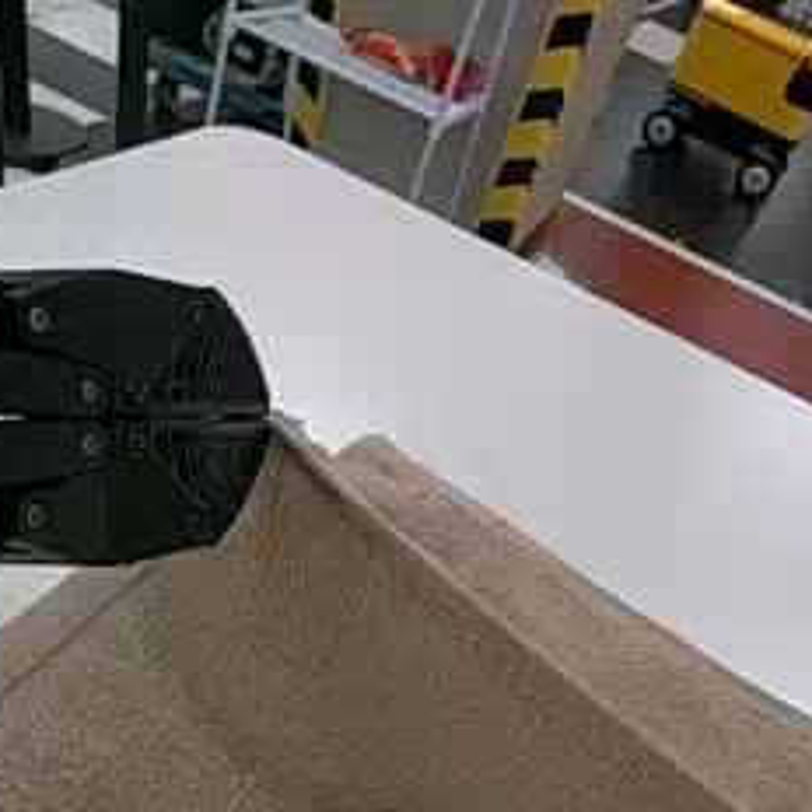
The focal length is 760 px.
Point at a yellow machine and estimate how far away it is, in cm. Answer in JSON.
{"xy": [754, 75], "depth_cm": 354.0}
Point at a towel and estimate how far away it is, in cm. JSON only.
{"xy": [215, 656], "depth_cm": 22.5}
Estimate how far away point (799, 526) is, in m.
0.390
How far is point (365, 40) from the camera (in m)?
1.772
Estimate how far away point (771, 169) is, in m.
3.745
